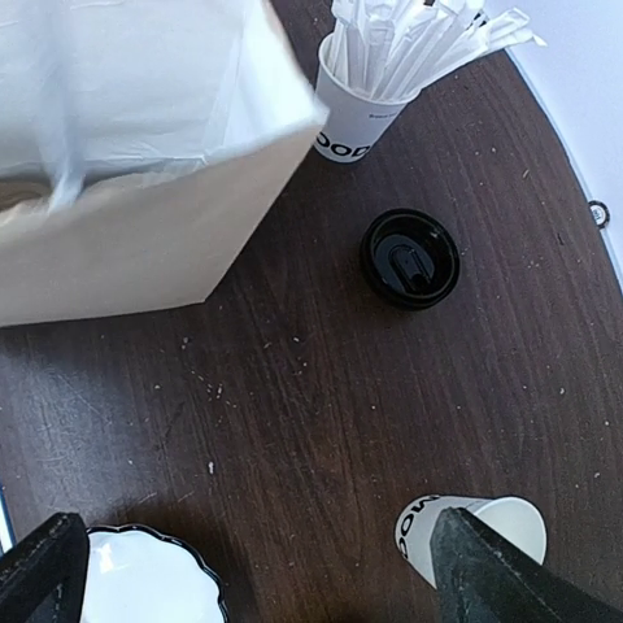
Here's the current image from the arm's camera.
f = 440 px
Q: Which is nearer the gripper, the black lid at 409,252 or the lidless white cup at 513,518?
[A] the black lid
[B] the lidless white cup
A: [B] the lidless white cup
